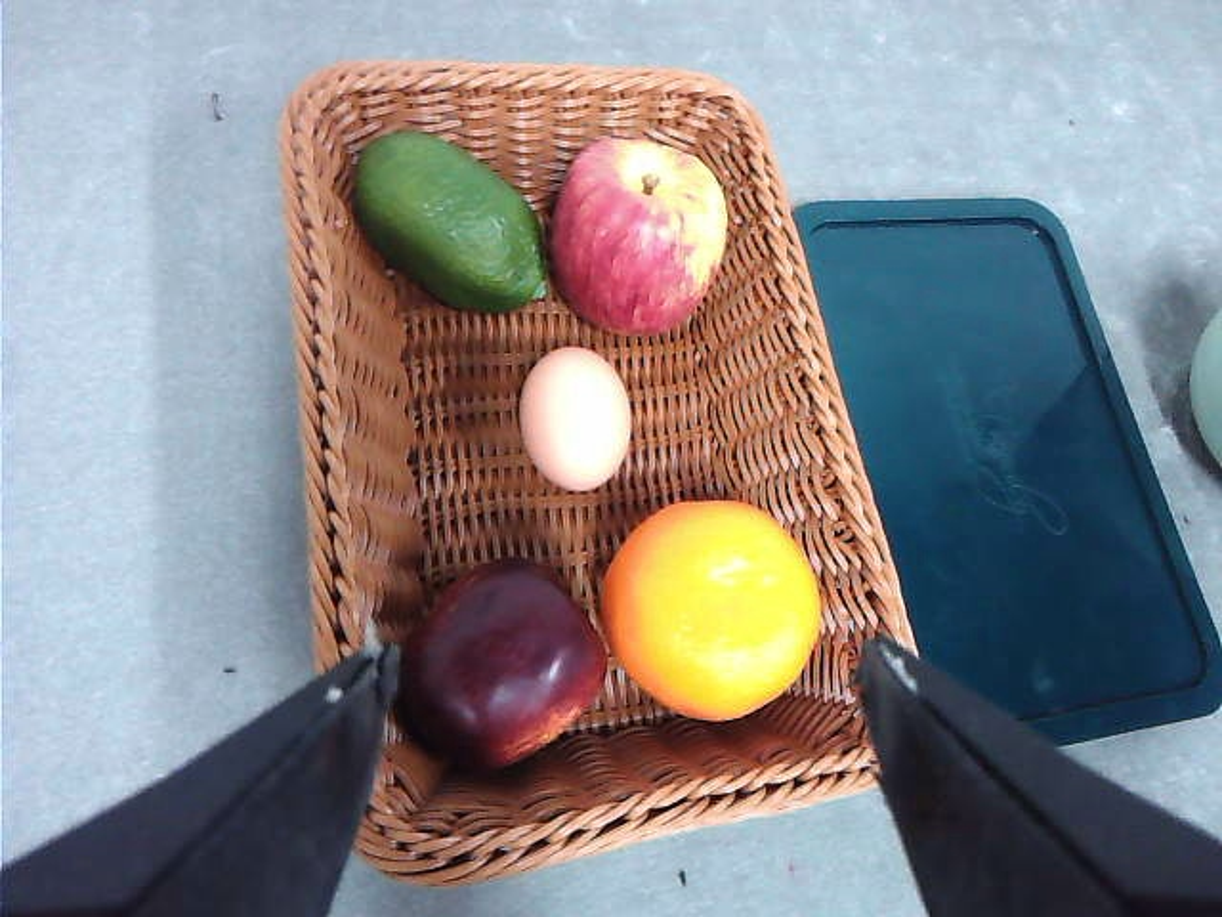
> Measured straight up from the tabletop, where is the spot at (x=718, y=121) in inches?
2.2 in.
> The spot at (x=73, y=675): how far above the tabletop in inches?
0.0 in.
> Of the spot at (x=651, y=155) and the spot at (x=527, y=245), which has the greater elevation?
The spot at (x=651, y=155).
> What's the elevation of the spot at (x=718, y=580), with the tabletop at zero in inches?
2.8 in.
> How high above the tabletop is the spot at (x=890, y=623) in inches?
2.6 in.
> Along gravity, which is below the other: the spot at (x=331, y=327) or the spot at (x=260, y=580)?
The spot at (x=260, y=580).
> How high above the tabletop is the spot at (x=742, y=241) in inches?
1.8 in.
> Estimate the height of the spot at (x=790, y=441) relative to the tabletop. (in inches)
1.8 in.
